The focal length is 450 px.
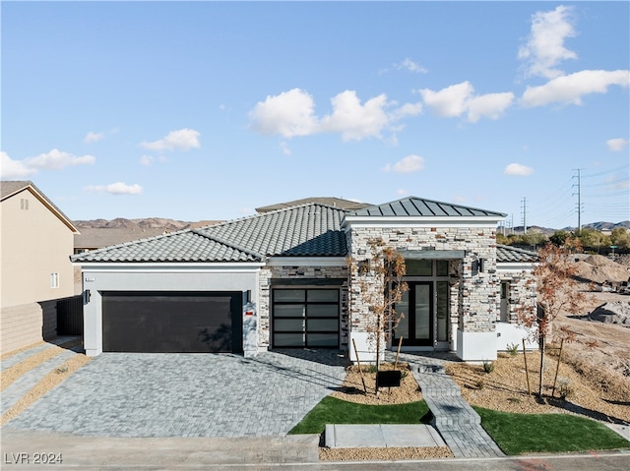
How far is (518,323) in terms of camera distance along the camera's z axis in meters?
18.9

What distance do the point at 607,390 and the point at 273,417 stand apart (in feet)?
35.6

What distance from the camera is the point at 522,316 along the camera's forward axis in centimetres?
1328

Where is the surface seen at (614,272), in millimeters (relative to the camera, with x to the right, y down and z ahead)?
(36446, 4548, 54688)

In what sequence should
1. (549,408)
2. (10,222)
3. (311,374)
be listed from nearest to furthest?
1. (549,408)
2. (311,374)
3. (10,222)

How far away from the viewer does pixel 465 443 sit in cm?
1084

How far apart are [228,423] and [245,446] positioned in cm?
142

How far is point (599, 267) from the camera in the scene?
54.7 metres

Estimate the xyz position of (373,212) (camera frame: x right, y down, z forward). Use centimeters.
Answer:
(219, -85, 1680)

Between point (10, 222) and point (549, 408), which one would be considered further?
point (10, 222)

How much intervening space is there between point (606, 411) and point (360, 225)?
30.5ft

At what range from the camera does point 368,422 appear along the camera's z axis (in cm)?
1193

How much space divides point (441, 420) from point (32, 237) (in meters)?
23.1

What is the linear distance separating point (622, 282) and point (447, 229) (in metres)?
42.6

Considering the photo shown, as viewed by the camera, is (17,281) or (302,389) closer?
(302,389)

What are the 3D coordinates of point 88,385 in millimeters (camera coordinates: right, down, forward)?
(-7433, 4934, 14734)

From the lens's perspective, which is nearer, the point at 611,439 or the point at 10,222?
the point at 611,439

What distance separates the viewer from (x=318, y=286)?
18984 mm

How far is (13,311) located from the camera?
762 inches

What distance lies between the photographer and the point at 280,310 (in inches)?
764

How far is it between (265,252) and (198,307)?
3542mm

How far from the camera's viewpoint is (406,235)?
54.3ft

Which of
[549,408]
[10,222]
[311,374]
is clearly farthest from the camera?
[10,222]
